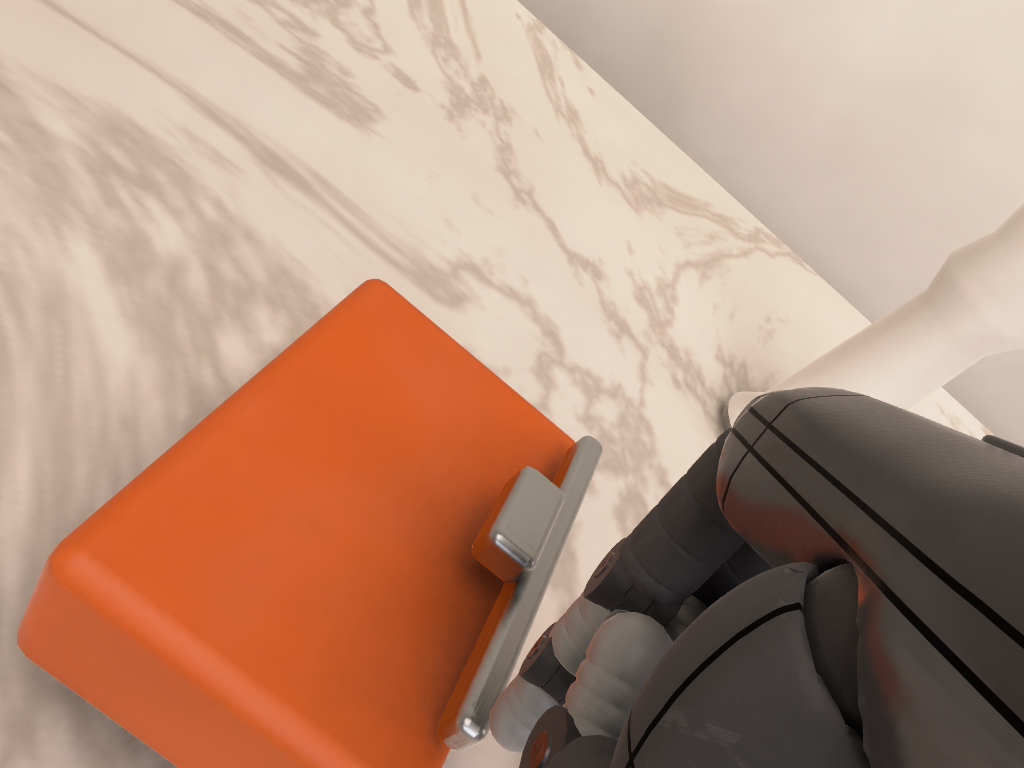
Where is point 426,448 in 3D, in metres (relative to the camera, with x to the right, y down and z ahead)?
(-0.023, 0.018, 0.205)

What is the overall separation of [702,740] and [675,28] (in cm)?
91.6

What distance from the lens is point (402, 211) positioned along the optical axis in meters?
0.394

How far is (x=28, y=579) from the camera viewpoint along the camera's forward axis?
0.201 metres

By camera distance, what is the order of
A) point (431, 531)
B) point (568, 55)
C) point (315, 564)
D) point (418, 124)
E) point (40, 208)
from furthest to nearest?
point (568, 55) > point (418, 124) > point (40, 208) > point (431, 531) > point (315, 564)

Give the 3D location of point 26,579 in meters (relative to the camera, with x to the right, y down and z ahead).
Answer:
(-0.129, 0.052, 0.201)

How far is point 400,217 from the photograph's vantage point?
0.390 meters

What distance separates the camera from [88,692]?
0.536 ft

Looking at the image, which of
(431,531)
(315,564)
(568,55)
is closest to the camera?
(315,564)

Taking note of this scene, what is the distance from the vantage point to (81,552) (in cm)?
14.2

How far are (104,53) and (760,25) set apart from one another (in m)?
0.715

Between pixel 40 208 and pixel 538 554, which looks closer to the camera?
pixel 538 554

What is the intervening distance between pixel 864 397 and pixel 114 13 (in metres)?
0.386

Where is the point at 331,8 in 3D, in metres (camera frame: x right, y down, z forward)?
(-0.114, -0.238, 0.477)

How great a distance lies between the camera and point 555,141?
1.821ft

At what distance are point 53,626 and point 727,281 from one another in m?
0.524

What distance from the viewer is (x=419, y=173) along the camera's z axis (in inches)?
16.73

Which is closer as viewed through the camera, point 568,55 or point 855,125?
point 568,55

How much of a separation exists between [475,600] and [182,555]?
0.069m

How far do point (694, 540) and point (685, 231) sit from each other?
51.0 centimetres

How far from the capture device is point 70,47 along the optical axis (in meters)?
0.325

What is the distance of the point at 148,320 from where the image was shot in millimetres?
268
